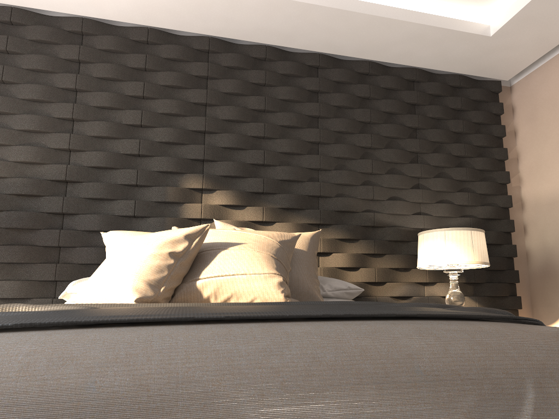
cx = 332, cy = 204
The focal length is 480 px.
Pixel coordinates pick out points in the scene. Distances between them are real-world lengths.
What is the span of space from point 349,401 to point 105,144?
266cm

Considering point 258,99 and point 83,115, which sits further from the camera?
point 258,99

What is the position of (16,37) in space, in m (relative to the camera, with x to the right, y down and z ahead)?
(-1.96, -1.04, 2.98)

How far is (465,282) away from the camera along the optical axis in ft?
11.8

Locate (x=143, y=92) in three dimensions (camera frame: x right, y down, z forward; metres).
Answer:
(-1.23, -0.74, 3.15)

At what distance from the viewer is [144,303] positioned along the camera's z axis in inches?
65.7

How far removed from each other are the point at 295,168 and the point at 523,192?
76.4 inches

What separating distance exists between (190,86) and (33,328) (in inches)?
96.1

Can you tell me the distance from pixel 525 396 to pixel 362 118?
2.74 m

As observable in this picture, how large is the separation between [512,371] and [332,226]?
90.4 inches

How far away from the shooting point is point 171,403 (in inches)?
34.6

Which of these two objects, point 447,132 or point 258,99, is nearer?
point 258,99

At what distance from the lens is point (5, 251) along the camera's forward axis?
273cm

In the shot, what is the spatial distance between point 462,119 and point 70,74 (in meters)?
2.85

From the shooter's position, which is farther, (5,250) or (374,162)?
(374,162)

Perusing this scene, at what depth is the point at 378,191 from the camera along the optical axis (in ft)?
11.5

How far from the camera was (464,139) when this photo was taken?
3880 millimetres

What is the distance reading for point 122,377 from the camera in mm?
892

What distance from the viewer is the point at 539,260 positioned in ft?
12.3

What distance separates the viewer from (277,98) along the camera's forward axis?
11.3ft

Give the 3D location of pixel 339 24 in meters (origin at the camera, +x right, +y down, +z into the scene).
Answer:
(0.05, -1.22, 3.24)

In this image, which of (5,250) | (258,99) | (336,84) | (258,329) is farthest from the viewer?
(336,84)

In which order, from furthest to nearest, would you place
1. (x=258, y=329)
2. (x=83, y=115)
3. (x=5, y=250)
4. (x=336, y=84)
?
(x=336, y=84) > (x=83, y=115) > (x=5, y=250) > (x=258, y=329)
